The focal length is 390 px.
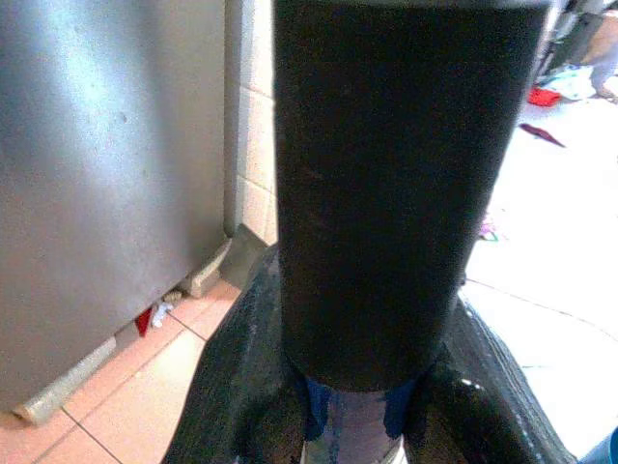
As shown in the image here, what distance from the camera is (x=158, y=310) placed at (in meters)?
0.96

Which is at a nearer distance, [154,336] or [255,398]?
[255,398]

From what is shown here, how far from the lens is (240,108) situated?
0.91 m

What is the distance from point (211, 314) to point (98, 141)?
0.52 meters

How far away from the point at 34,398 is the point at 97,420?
120mm

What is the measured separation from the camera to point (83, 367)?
81.6 centimetres

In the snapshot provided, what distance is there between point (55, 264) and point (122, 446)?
15.08 inches

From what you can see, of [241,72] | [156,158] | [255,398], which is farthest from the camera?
[241,72]

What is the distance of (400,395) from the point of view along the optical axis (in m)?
0.06

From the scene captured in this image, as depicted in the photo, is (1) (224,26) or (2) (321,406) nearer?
(2) (321,406)

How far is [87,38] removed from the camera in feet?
1.72

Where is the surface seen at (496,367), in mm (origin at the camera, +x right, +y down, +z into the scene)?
(29, 22, 60)

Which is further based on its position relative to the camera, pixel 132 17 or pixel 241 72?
pixel 241 72

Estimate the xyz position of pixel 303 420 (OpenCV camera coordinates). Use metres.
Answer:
(-0.001, 0.033, 0.066)

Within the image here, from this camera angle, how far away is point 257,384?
57mm

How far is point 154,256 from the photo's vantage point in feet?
2.76

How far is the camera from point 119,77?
59.1cm

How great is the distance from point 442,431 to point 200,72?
2.578 ft

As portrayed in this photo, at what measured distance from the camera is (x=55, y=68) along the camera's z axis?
0.51m

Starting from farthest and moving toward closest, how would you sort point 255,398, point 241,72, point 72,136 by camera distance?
1. point 241,72
2. point 72,136
3. point 255,398

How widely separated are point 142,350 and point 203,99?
0.57 meters

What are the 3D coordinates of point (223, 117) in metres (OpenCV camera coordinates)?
(-0.190, -0.235, 0.857)

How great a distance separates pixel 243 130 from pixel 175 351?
53.8 cm
